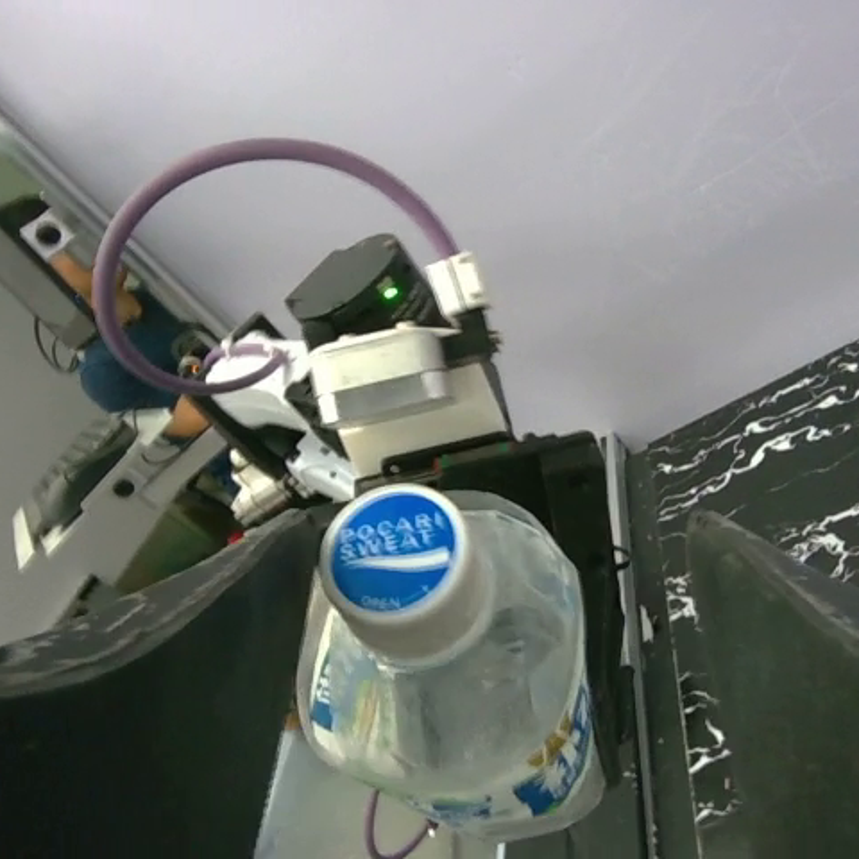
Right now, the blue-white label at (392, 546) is 2.7 centimetres from the gripper tips.
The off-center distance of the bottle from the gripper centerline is 1.2 centimetres left.
